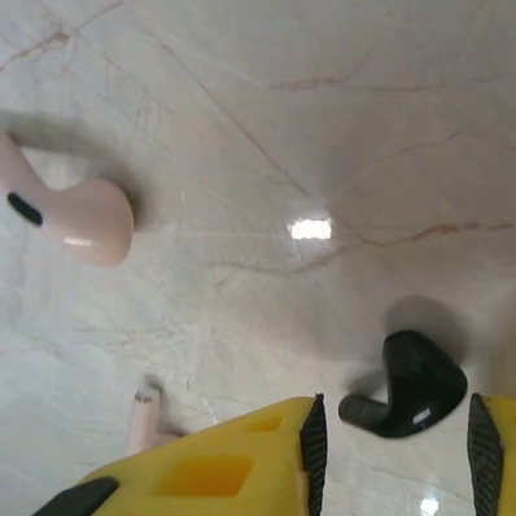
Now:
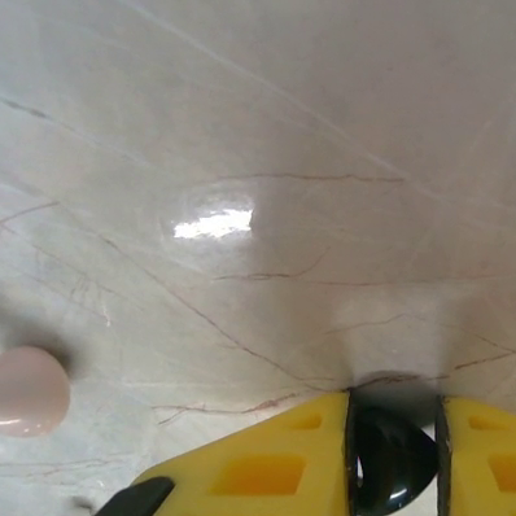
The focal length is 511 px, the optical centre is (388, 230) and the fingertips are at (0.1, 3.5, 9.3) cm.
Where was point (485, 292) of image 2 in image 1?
out of view
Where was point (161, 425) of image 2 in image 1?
[218, 288]
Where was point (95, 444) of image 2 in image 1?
[161, 309]
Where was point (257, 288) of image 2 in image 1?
[305, 100]
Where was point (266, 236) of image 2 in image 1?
[311, 26]
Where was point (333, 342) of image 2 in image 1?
[385, 175]
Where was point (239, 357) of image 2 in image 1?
[289, 196]
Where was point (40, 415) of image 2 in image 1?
[108, 243]
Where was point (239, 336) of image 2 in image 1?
[288, 167]
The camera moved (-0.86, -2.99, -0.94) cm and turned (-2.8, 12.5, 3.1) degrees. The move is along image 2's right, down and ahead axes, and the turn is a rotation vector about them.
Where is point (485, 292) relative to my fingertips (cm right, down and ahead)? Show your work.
Match in image 1: out of view, so can't triangulate
Estimated depth ~ 7.5 cm
Right of the camera = (x - centre x) * depth / focal length = (485 - 388) * 7.5 / 511 = 1.4 cm
Down from the camera = (y - centre y) * depth / focal length = (292 - 230) * 7.5 / 511 = 0.9 cm
Offset = (right, down, depth) - fingertips = (1.4, 0.9, 7.5) - (0.1, 3.5, 9.3) = (1.3, -2.6, -1.8) cm
Is that point where the fingertips would close? no
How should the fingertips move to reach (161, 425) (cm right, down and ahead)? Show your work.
Match in image 1: (218, 288)
Lens distortion: small
Without the rotation = (218, 288) rotated by (2.8, -12.5, -3.1) degrees = (87, 281)
Disparity in y = 281 - 425 = -144 px
Pixels from centre = 281 - 230 = 51 px
Depth = (focal length * move down - pixels from centre * move ahead) / disparity = (511 * (-2.99) - 51 * (-0.94)) / (-144) = (-1527.89 - (-47.94)) / (-144) = -1479.95 / (-144) = 10.3 cm
Right of the camera = (x - centre x) * depth / focal length = (161 - 388) * 10.3 / 511 = -4.6 cm
Down from the camera = (y - centre y) * depth / focal length = (425 - 230) * 10.3 / 511 = 3.9 cm
Offset = (right, down, depth) - fingertips = (-4.6, 3.9, 10.3) - (0.1, 3.5, 9.3) = (-4.7, 0.4, 1.0) cm
Is that point where the fingertips would close? maybe
